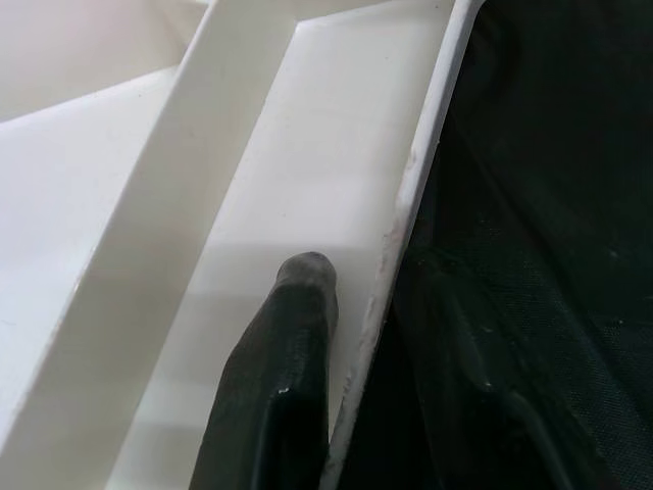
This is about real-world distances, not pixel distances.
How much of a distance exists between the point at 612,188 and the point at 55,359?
0.507 ft

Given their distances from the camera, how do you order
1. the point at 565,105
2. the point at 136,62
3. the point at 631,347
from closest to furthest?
the point at 631,347, the point at 565,105, the point at 136,62

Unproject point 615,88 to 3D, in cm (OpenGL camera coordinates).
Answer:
(8.9, 4.8, -12.8)

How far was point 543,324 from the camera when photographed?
0.338ft

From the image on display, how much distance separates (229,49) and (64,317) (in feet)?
0.347

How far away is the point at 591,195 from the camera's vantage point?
4.54 inches

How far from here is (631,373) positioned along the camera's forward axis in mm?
92

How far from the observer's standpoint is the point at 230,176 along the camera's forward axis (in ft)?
0.501

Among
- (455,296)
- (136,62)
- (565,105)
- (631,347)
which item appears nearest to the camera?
(455,296)

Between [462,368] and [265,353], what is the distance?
29mm

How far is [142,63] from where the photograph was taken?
0.661 ft

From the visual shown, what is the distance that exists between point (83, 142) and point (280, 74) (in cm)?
11.3

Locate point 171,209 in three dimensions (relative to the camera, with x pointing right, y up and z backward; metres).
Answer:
(-0.051, 0.011, -0.133)

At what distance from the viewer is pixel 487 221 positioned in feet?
0.400

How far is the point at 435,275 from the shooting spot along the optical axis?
7.4 cm

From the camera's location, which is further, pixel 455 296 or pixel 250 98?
pixel 250 98

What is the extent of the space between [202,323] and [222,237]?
31 millimetres

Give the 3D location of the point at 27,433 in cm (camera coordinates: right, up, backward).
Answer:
(-7.5, -4.7, -10.1)

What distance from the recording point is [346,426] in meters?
0.072

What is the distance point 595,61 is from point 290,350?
14.0 cm

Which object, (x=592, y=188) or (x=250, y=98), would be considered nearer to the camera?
(x=592, y=188)

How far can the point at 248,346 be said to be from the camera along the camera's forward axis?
2.54 inches
